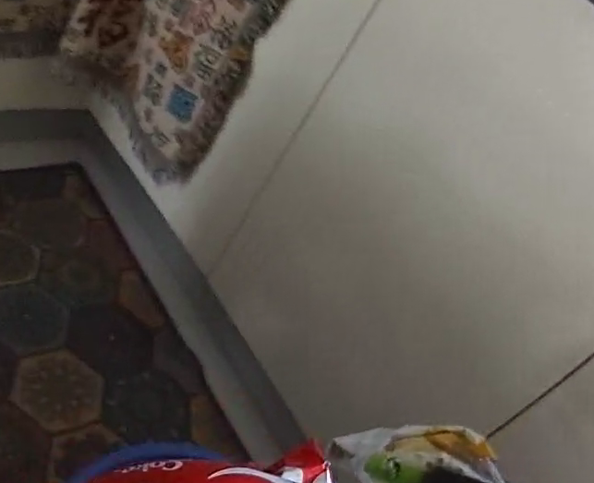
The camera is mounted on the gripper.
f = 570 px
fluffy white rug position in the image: no fluffy white rug in this image
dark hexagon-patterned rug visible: 1
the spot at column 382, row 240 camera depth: 662 millimeters
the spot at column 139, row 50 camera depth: 845 millimeters
